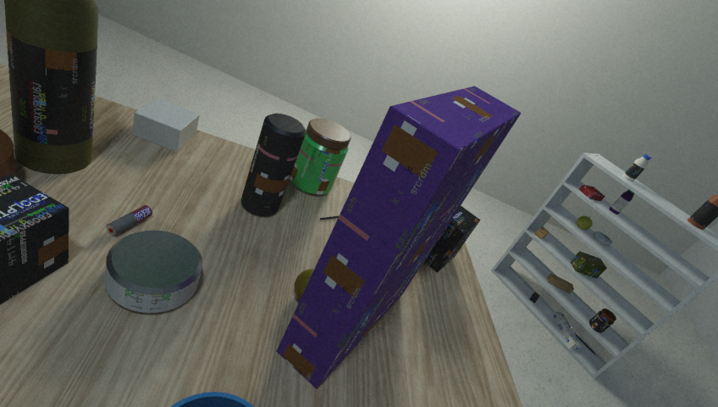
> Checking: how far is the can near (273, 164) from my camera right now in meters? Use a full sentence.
In this image, the depth of the can near (273, 164) is roughly 0.517 m.
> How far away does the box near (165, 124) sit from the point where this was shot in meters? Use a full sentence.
The z-distance from the camera to the box near (165, 124) is 0.587 m.
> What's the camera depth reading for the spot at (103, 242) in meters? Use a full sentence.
The distance from the camera to the spot at (103, 242) is 0.437 m.
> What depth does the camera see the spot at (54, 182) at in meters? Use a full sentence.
The photo places the spot at (54, 182) at a depth of 0.475 m.
